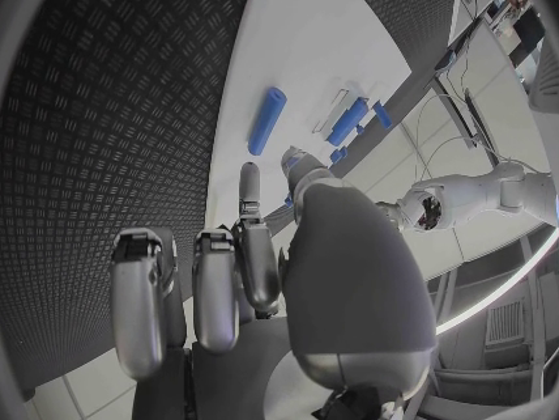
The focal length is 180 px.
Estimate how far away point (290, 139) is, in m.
0.20
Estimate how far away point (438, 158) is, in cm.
110.8
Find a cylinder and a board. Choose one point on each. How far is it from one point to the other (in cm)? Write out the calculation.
Cylinder: pixel (267, 121), depth ~ 12.2 cm
Board: pixel (301, 21), depth ~ 8.2 cm
Difference across the image ~ 4.5 cm
Depth difference = 12.2 - 8.2 = 4.0 cm
Total distance = sqrt(difference across the image**2 + depth difference**2) = sqrt(4.5**2 + 4.0**2) = 6.0 cm
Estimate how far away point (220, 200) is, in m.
0.20
